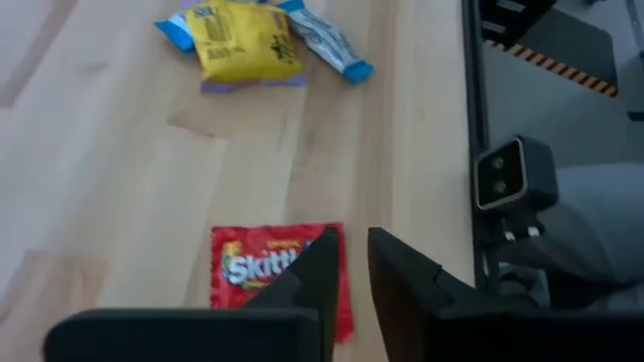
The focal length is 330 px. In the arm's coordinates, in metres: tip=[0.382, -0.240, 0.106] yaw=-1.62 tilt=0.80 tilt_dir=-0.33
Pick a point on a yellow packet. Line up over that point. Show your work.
Yellow packet: pixel (237, 29)
Spot straight below the gripper: (296, 279)
Gap right in the picture ≈ -0.053 m
Gap up in the picture ≈ 0.163 m
Picture right, in the arm's axes = (cos(yaw), sin(yaw)) = (cos(-1.62), sin(-1.62)) = (-0.049, -0.999)
Picture up, in the arm's axes = (-sin(yaw), cos(yaw)) = (0.999, -0.049)
Move = gap right × picture right + gap up × picture up = -0.053 × (-0.049, -0.999) + 0.163 × (0.999, -0.049) = (0.165, 0.045) m
New position = tip + move = (0.382, -0.240) + (0.165, 0.045) = (0.547, -0.195) m
Length of the move = √(0.165² + 0.045²) = 0.171 m
Lined up before moving (within 0.02 m)? 0.171 ≥ 0.02, so no
